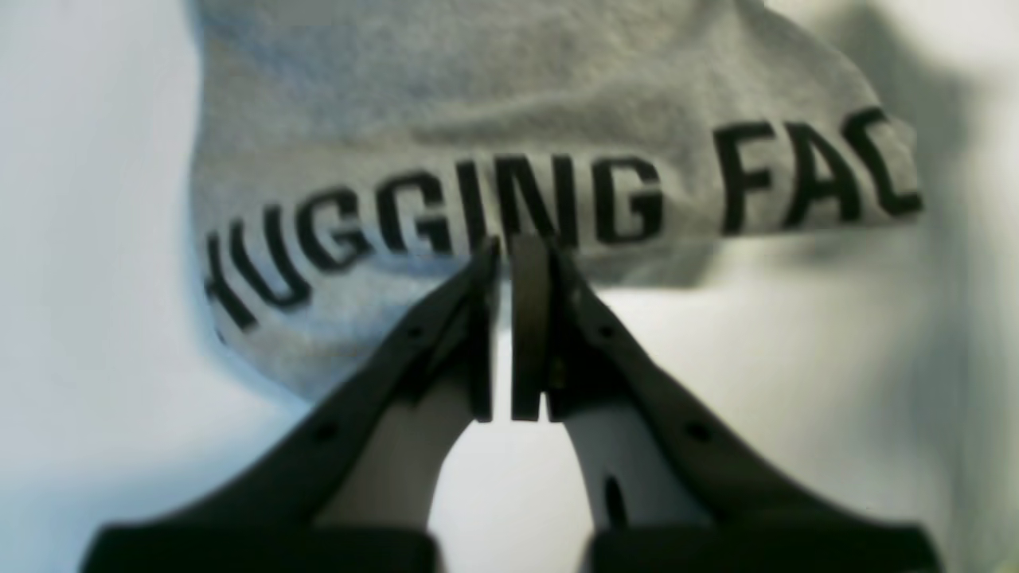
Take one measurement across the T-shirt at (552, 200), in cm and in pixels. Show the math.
Actual size ≈ 26.1 cm
Opposite edges: (192, 200), (921, 200)
Apparent size = 921 - 192 = 729 px
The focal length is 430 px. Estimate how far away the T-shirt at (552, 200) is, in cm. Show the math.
Distance from the camera = focal length × actual size / apparent size = 430 × 26.1 / 729 = 15.4 cm
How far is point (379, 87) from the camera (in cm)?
16.6
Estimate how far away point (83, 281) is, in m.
0.161
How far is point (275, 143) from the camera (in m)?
0.166
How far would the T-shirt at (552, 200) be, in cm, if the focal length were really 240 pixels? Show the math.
Distance from the camera = focal length × actual size / apparent size = 240 × 26.1 / 729 = 8.6 cm
